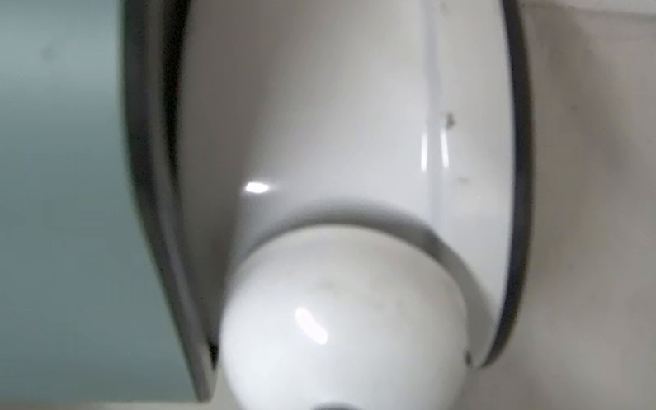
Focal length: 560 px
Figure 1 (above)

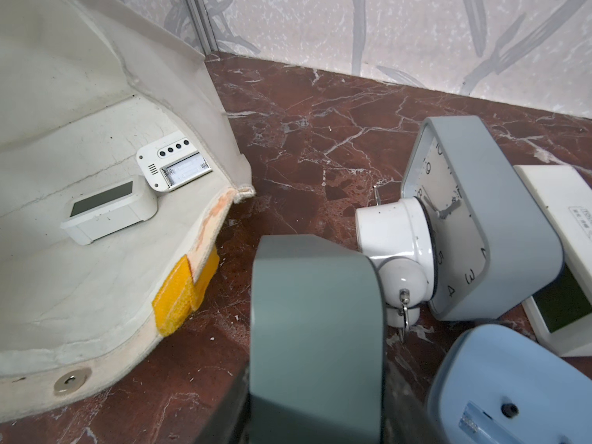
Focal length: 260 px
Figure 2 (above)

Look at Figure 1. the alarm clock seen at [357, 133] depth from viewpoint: 0.08 metres.
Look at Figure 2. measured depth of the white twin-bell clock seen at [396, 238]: 0.18 metres.
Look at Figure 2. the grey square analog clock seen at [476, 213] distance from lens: 0.15 metres.
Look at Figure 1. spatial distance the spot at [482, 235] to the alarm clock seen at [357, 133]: 0.02 metres.
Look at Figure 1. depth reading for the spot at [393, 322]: 0.07 metres.
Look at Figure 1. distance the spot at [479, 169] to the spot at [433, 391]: 0.03 metres.
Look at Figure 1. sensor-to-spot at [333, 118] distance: 0.08 metres.
